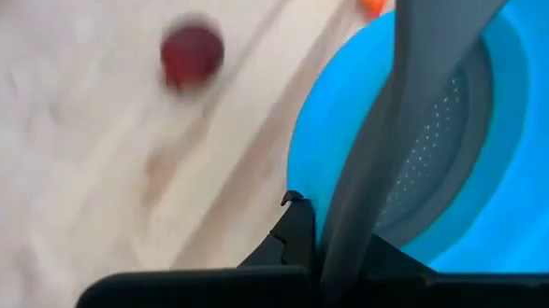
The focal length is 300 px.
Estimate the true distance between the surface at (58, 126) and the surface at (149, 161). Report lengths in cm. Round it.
6
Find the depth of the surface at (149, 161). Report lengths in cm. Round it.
24
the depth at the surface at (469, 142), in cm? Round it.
18
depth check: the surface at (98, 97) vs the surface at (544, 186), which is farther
surface at (98, 97)
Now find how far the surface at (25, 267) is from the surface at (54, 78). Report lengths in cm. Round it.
13
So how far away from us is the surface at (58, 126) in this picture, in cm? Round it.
22
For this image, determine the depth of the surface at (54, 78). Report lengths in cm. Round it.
22
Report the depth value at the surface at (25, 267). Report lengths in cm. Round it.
21
